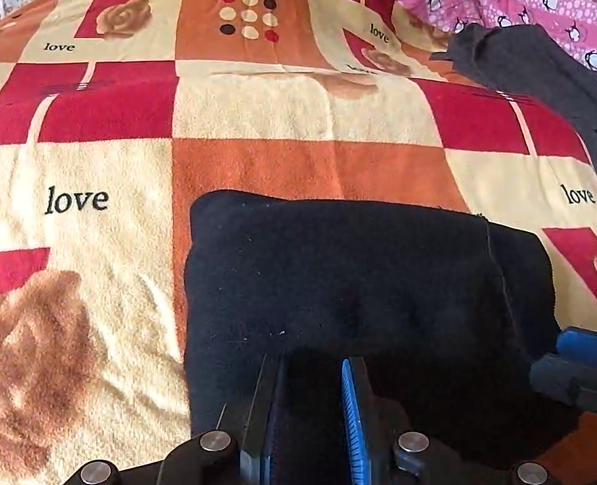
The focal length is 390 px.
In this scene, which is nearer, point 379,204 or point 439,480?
point 439,480

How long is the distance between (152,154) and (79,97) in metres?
0.107

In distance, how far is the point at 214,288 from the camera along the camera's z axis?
0.148 m

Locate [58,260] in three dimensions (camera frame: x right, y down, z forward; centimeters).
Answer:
(-16.2, 0.9, 22.9)

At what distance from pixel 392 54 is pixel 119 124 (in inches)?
27.22

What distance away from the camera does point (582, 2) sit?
676 millimetres

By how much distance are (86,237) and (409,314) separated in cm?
21.8

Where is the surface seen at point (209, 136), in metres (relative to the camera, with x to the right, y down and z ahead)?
(-0.073, -0.087, 0.310)

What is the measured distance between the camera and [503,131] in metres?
0.392

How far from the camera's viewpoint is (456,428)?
137 millimetres

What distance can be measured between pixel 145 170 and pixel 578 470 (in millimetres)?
359

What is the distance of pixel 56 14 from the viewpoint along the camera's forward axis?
0.550 metres

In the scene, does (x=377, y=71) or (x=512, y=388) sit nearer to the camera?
(x=512, y=388)

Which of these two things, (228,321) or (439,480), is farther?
(228,321)

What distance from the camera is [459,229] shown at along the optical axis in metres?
0.193

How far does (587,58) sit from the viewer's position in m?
0.710

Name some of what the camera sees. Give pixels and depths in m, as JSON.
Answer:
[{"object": "dark grey garment", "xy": [579, 96], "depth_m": 0.584}, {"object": "black pants", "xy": [369, 299], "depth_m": 0.150}]

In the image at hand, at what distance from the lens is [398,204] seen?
196mm
